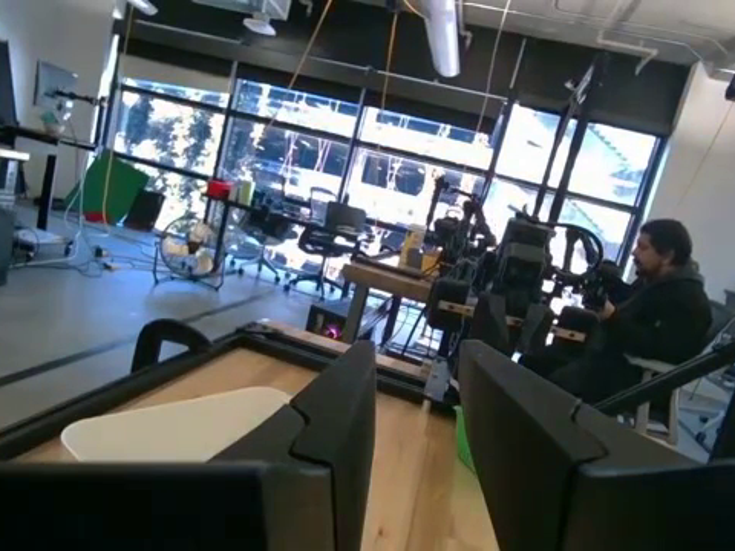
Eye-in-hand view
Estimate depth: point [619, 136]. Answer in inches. 153.7 inches.
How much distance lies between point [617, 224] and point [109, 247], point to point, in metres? 4.484 metres.
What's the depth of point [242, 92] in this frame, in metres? 4.700 metres.
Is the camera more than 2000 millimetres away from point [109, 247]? Yep.
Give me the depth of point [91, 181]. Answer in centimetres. 460.8 centimetres.
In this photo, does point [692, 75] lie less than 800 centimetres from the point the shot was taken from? Yep.
